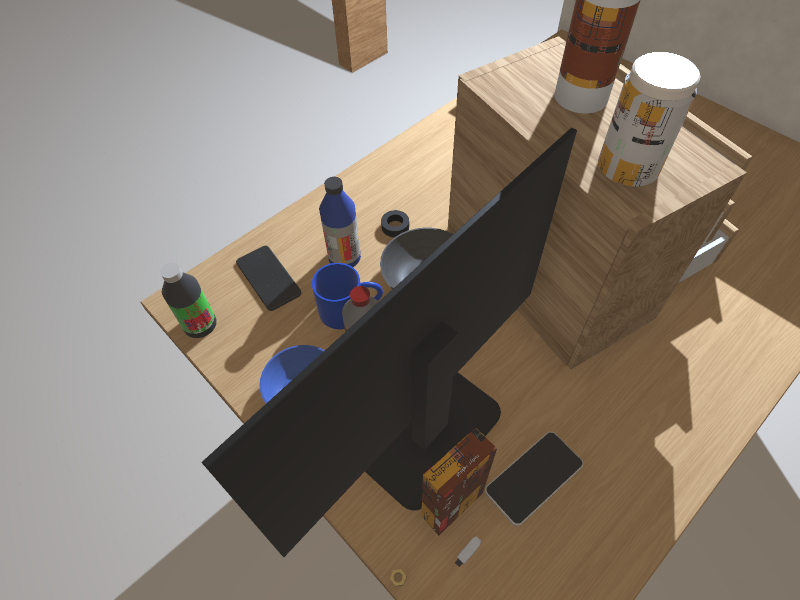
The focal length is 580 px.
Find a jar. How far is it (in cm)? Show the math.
Pixel: (648, 118)
Edge pixels: (617, 105), (678, 133)
Size in the image = √((678 − 617)² + (133 − 105)²) = 67 px
True size ≈ 7.6 cm
Distance from the camera = focal length × true size ÷ size in the image = 580 × 7.6 ÷ 67 = 65.8 cm
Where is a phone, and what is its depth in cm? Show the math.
Pixel: (268, 278)
Edge pixels: (253, 288), (283, 267)
Size in the image = √((283 − 253)² + (288 − 267)²) = 37 px
True size ≈ 6.8 cm
Distance from the camera = focal length × true size ÷ size in the image = 580 × 6.8 ÷ 37 = 106.6 cm
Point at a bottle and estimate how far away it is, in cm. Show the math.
Pixel: (187, 301)
Edge pixels: (170, 307), (202, 292)
Size in the image = √((202 − 170)² + (307 − 292)²) = 35 px
True size ≈ 5.4 cm
Distance from the camera = focal length × true size ÷ size in the image = 580 × 5.4 ÷ 35 = 89.5 cm
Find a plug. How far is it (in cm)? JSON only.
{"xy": [468, 551], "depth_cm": 80.2}
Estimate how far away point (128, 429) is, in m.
1.880
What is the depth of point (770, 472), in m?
1.762
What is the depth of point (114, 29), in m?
3.240
